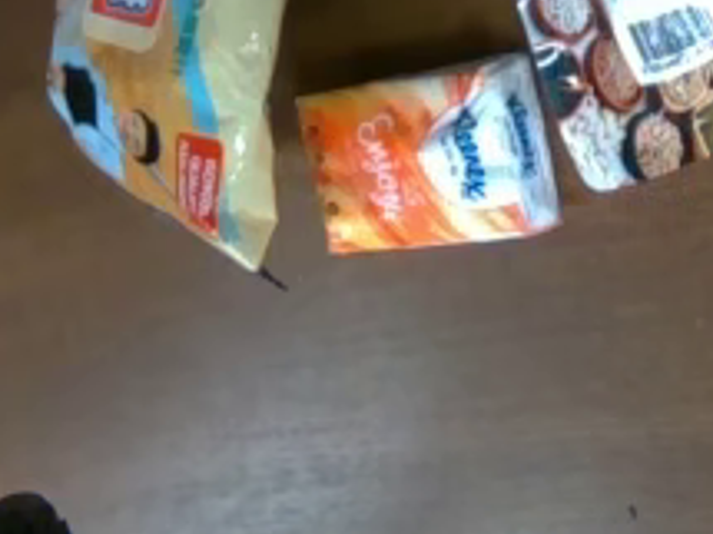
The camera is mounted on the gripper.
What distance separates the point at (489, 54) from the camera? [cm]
That's 32.9 cm.

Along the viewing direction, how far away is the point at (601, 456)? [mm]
That's 346 mm.

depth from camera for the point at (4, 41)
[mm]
Roughly 463 mm from the viewpoint.

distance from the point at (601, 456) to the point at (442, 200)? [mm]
My estimate is 101 mm.

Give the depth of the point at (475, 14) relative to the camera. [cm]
I'd say 32.9 cm.

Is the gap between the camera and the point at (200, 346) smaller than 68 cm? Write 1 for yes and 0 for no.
1

